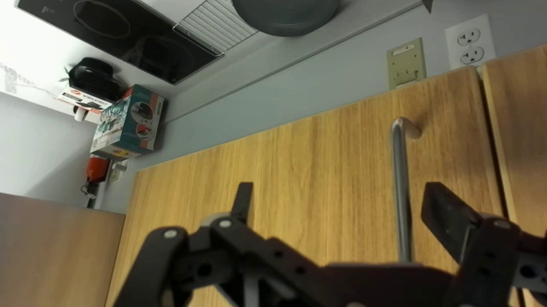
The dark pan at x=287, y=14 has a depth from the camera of 78.6 cm.
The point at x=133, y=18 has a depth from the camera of 88.7 cm.
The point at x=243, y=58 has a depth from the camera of 99.5 cm.
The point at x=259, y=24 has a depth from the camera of 81.0 cm.
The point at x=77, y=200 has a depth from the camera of 150.2 cm.
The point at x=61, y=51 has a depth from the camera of 106.7 cm.
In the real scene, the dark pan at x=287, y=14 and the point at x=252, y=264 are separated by 79.3 cm, point to point.
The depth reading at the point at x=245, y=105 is 93.2 cm.
